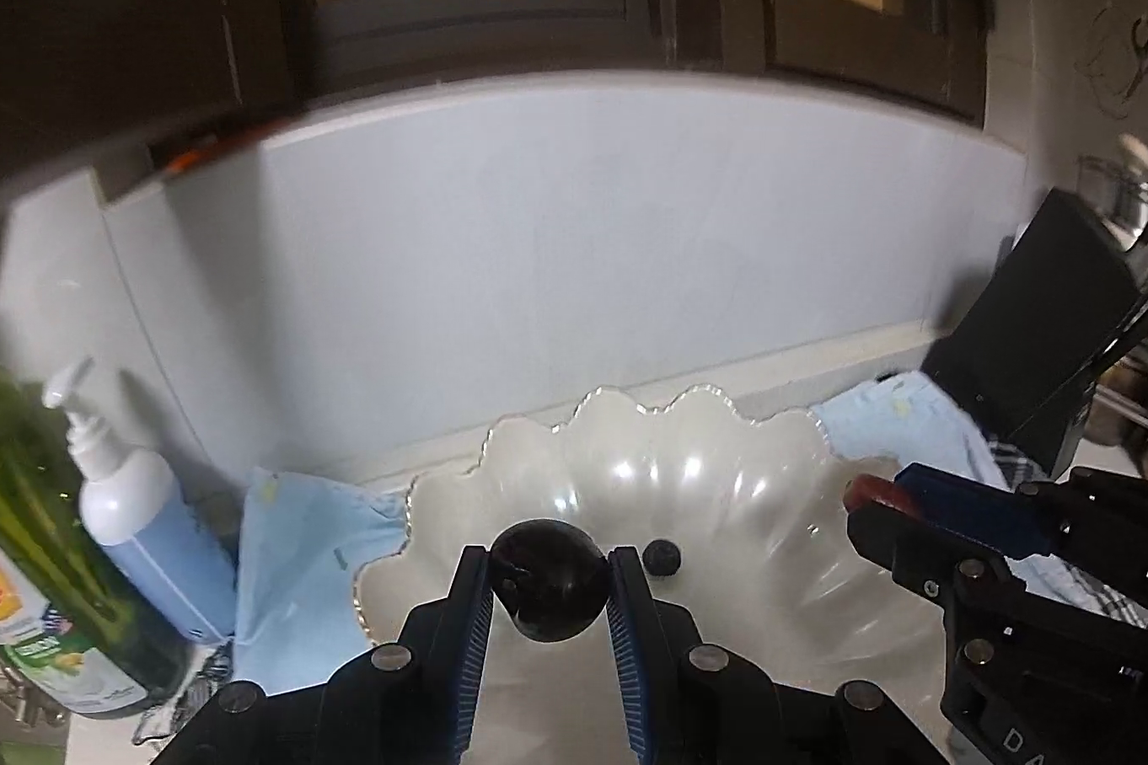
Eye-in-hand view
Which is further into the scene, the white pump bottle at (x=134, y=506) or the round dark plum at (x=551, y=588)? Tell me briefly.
I think the white pump bottle.
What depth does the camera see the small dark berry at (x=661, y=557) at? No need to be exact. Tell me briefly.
It's 0.27 metres away.
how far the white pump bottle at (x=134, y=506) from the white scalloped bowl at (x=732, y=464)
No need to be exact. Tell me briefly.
0.33 metres or so.
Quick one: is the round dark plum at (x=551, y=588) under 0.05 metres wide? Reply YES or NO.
YES
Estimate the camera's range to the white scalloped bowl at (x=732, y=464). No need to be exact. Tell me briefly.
0.29 metres from the camera.
